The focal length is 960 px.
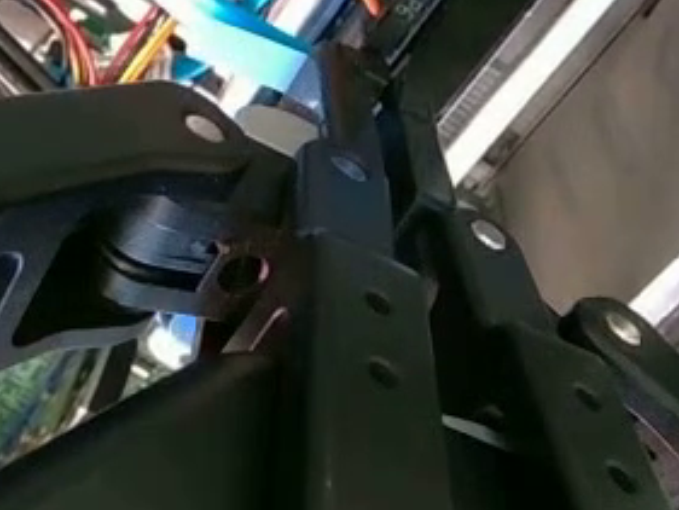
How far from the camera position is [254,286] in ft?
0.352

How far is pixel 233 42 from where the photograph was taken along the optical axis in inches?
6.62

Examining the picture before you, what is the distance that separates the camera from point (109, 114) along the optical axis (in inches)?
4.15

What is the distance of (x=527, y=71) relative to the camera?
163 millimetres

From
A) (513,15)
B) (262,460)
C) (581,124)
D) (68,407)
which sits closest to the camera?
(262,460)

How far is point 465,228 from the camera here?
4.99 inches

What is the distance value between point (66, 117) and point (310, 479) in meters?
0.051

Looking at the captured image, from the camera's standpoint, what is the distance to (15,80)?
25.1 centimetres

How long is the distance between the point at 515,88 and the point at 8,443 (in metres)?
0.307

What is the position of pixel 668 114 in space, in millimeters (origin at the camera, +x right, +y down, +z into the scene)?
(83, -36, 244)

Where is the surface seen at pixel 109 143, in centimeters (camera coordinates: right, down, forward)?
(-2.5, -1.2, 10.1)

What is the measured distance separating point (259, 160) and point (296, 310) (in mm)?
31

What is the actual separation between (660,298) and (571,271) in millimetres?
82

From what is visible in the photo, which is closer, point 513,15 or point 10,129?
point 10,129

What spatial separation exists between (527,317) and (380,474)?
0.045 meters

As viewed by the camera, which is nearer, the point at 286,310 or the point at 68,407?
the point at 286,310

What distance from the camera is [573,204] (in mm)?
271

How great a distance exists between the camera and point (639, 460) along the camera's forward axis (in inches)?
3.62

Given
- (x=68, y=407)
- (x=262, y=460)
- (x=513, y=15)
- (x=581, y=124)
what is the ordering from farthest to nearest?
(x=68, y=407) > (x=581, y=124) > (x=513, y=15) > (x=262, y=460)

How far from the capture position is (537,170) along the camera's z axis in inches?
12.13

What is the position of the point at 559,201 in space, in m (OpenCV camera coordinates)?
(0.063, -0.016, 0.281)

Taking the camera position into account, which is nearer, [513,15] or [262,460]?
[262,460]

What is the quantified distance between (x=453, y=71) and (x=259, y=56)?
34 mm
